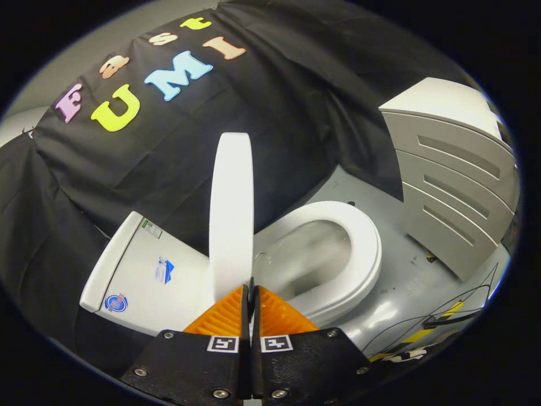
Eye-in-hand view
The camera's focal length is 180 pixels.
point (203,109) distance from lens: 874 millimetres
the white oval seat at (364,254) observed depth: 308 millimetres
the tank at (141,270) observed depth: 309 millimetres
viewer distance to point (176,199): 968 millimetres
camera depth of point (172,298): 321 millimetres
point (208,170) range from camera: 994 millimetres
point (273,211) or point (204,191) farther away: point (273,211)
